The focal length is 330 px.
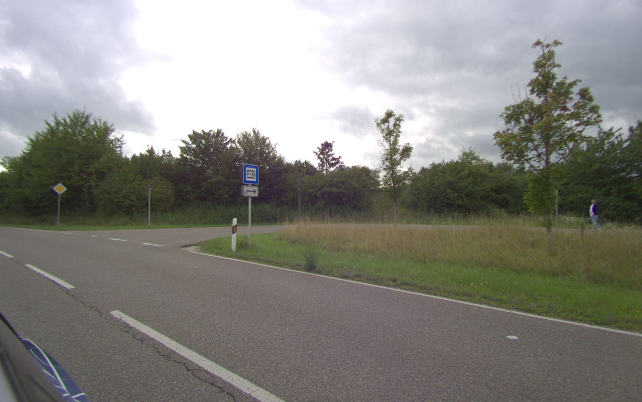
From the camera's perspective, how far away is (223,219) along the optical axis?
26.4 metres

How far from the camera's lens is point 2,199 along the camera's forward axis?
33713 millimetres

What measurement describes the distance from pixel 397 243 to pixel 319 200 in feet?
59.6

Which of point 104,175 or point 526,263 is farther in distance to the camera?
point 104,175

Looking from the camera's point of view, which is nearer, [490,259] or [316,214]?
[490,259]

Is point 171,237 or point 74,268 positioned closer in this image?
point 74,268

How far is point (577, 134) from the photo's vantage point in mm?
10130

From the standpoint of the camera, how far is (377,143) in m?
15.4

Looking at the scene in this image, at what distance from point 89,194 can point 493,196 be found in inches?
1394

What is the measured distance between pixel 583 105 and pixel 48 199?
128 feet

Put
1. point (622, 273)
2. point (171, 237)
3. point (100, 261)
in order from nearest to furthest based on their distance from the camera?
point (622, 273)
point (100, 261)
point (171, 237)

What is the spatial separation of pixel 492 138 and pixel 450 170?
64.3 feet

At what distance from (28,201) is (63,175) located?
270 inches

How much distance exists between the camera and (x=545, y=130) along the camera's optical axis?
10331mm

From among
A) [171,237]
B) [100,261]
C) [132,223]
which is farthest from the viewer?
[132,223]

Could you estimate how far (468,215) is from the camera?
27404 millimetres

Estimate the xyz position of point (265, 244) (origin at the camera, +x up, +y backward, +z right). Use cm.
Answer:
(-158, -1213, -182)

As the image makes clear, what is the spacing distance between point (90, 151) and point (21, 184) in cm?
660

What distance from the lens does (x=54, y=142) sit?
2802cm

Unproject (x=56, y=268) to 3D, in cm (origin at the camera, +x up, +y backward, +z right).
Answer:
(-159, -791, -615)

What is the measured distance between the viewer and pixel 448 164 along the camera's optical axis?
30.2m

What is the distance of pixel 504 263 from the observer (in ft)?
25.0

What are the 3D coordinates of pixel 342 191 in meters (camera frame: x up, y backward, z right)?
(0.64, -27.75, 2.20)
